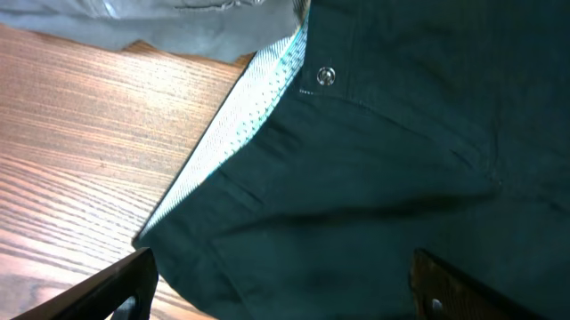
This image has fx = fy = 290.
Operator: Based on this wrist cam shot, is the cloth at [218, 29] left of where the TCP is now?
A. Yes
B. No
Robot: A
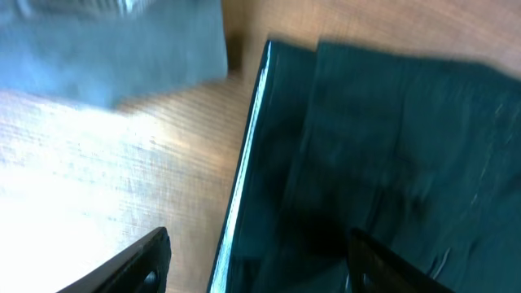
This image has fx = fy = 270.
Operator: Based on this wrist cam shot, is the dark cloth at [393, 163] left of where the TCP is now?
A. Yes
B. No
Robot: B
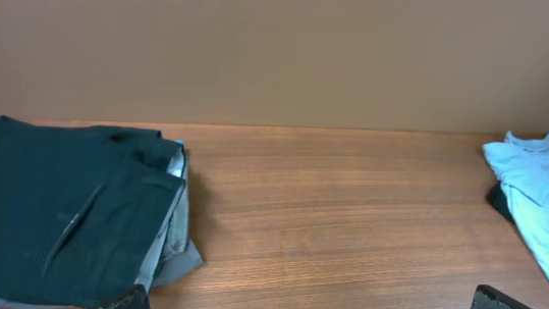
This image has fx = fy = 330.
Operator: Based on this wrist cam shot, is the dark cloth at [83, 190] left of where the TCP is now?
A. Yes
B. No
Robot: A
